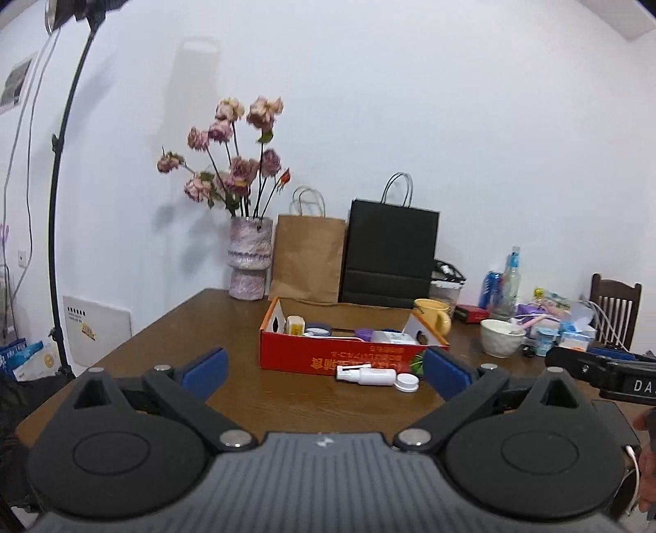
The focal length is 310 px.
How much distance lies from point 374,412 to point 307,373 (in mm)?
142

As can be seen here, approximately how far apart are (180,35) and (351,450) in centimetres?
135.6

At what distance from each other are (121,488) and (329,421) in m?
0.38

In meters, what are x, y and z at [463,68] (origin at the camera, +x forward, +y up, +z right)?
(0.842, 0.740, 0.493)

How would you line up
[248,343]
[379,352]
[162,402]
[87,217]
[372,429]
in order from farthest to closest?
[87,217]
[248,343]
[379,352]
[372,429]
[162,402]

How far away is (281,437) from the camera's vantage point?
6.0cm

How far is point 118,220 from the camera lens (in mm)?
949

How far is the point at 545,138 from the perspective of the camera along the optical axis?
874mm

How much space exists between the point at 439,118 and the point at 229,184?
0.70m

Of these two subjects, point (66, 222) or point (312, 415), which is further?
point (66, 222)

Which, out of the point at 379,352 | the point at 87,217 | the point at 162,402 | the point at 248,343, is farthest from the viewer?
the point at 87,217

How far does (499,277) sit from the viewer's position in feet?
3.04

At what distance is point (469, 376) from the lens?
96mm

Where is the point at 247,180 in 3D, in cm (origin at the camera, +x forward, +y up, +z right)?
(73.8, 23.7, -20.3)

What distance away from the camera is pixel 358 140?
0.90 metres

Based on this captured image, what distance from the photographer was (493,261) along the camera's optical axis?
967mm

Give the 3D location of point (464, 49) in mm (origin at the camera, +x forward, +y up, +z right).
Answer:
(826, 832, 512)

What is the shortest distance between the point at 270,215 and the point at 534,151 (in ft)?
3.27

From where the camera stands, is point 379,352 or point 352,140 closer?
point 379,352

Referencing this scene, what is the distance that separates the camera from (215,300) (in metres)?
0.84

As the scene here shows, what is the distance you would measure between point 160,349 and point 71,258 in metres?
0.94

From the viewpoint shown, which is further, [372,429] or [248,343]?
[248,343]

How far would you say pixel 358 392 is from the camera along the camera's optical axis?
1.519ft
